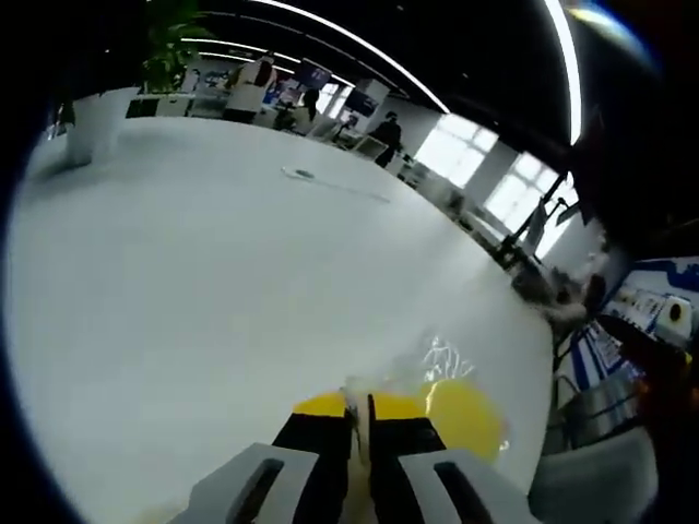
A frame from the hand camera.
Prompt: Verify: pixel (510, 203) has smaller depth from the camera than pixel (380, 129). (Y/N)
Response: N

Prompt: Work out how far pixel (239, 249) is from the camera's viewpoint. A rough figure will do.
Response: around 182 mm

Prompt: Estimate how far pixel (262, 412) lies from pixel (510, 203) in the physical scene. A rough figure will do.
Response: around 4973 mm

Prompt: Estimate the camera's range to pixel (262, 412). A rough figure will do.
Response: around 102 mm

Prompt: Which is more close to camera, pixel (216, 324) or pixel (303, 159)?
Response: pixel (216, 324)

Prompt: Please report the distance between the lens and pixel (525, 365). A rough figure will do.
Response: around 292 mm

